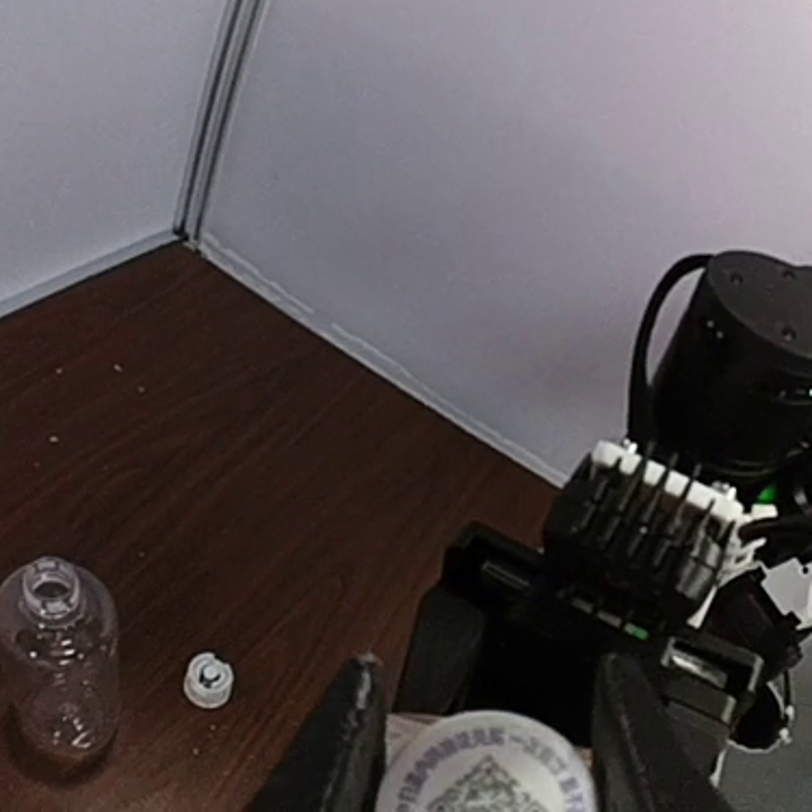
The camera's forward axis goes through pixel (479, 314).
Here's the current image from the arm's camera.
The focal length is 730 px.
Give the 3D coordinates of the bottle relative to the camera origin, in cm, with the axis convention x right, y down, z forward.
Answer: (-20.2, 14.3, 28.6)
